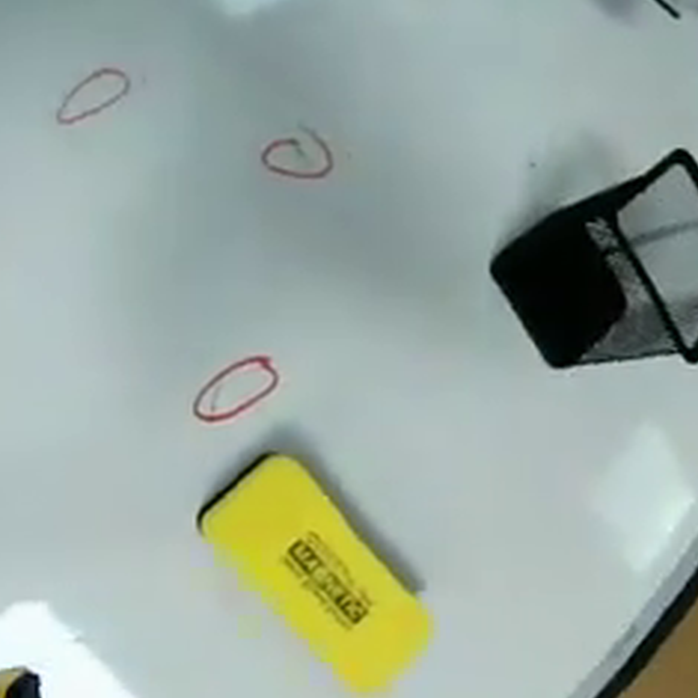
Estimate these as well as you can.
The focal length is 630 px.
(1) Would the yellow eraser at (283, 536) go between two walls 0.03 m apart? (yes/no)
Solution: no
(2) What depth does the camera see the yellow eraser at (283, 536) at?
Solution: 9.7 in or so.
